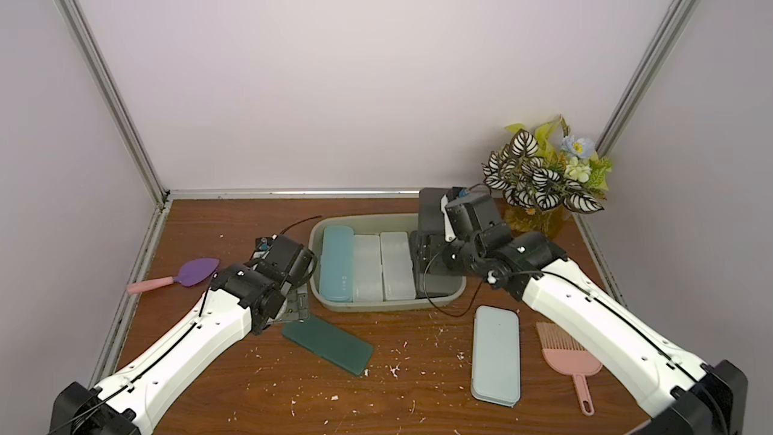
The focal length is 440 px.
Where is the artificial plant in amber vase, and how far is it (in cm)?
(541, 175), 89.3 cm
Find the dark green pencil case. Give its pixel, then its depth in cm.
(337, 345), 93.5 cm
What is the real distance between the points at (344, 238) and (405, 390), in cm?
38.9
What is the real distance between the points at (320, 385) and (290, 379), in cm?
6.3
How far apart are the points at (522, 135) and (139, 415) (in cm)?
87.5
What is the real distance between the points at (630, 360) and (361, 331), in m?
0.585
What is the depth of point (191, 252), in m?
1.112
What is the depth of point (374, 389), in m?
0.889
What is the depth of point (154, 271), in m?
1.095
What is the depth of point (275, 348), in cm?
94.5
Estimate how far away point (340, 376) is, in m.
0.905
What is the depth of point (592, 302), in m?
0.494
